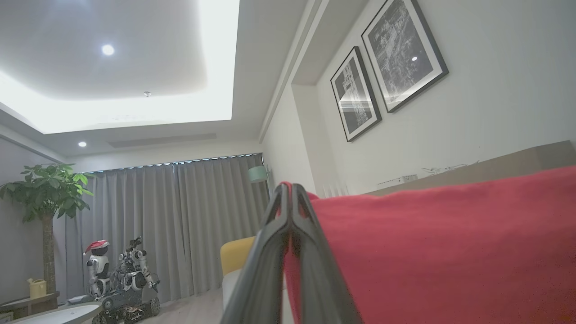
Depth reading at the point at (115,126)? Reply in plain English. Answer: 2.81 m or so.
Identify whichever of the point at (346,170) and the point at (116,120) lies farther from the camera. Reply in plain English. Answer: The point at (116,120), by depth.
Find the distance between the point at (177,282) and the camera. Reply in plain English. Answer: Roughly 3.19 m.
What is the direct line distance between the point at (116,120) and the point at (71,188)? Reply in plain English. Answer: My estimate is 0.98 m.
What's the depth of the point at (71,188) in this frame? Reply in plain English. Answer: Approximately 2.53 m.
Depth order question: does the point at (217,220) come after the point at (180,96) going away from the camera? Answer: Yes.
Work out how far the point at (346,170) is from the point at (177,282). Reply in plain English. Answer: Just about 2.97 m.
